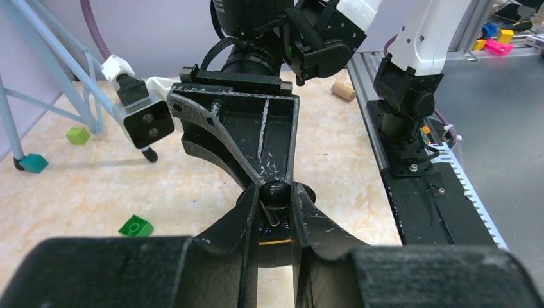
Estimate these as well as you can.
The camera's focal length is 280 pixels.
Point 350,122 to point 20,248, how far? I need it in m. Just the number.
0.578
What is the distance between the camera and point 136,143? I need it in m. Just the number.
0.250
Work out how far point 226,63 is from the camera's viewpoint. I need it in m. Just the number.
0.259
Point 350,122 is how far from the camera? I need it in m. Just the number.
0.550
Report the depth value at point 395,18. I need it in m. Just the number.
0.659
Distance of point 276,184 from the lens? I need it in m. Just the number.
0.146
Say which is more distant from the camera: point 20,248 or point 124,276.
point 20,248
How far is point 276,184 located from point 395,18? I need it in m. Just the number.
0.679
